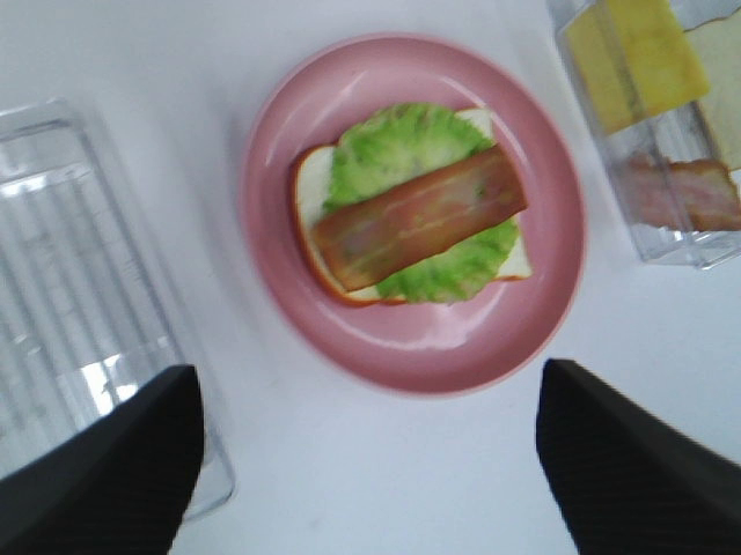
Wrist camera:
Smaller in real life: the bacon slice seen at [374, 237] or the pink plate seen at [423, 347]?
bacon slice

The location of the bacon slice seen at [374, 237]: how do I move the pink plate seen at [423, 347] there, using the camera's left/right, up/down and forward/back? Use cm. Count left and up and forward as positive.
2.9, 6.3, -3.3

